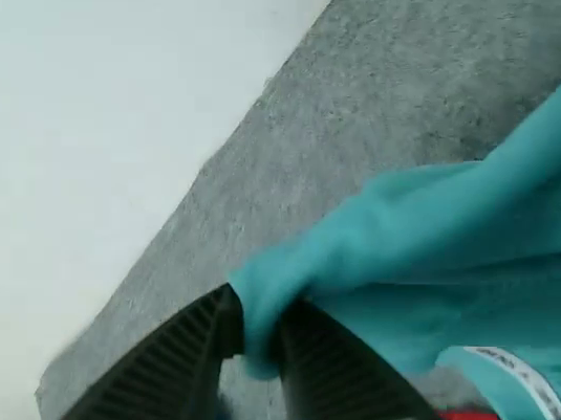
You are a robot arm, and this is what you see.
- The spot at pixel (177, 213) or the spot at pixel (247, 344), farther from camera?
- It's the spot at pixel (177, 213).
- For this image, determine the depth of the spot at pixel (428, 142). Report lengths in cm.
- 33.9 cm from the camera.
- Please give distance of the spot at pixel (408, 140) from the spot at pixel (4, 329). Report lengths in cm.
- It's about 46.0 cm.
- The spot at pixel (247, 344) and the spot at pixel (186, 185): distance (cm)?
- Straight line: 39.6 cm.
